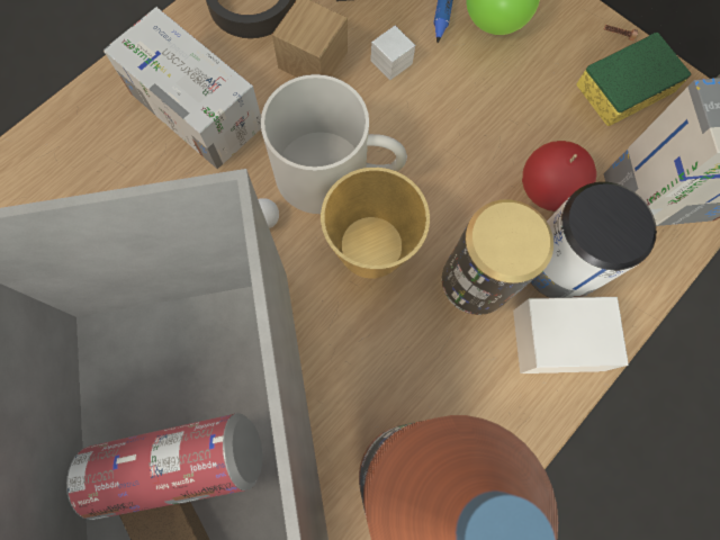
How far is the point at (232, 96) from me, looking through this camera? 0.504 meters
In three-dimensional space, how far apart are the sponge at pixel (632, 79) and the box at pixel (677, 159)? 0.158 meters
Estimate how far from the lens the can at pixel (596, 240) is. 0.430 meters
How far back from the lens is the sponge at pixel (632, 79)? 0.564 meters
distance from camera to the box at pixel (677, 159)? 0.447 meters
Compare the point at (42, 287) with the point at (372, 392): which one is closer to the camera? The point at (42, 287)
